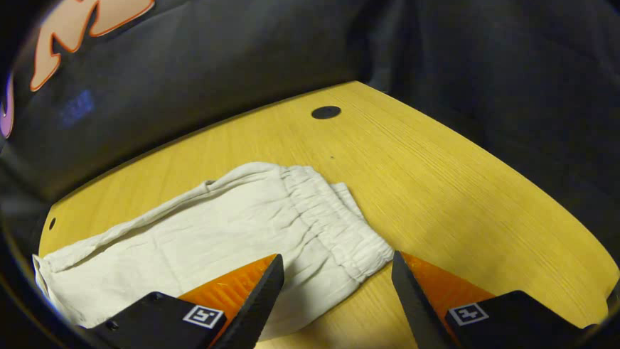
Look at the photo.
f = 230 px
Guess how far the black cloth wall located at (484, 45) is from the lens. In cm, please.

32.4

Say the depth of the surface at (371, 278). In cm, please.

14.5

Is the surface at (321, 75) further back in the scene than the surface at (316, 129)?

Yes.

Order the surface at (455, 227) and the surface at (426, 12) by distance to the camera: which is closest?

surface at (455, 227)

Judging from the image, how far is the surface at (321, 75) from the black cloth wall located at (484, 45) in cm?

41.7

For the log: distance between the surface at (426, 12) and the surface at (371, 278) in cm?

72.6

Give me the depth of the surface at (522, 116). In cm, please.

30.8

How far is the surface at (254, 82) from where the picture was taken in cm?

46.4

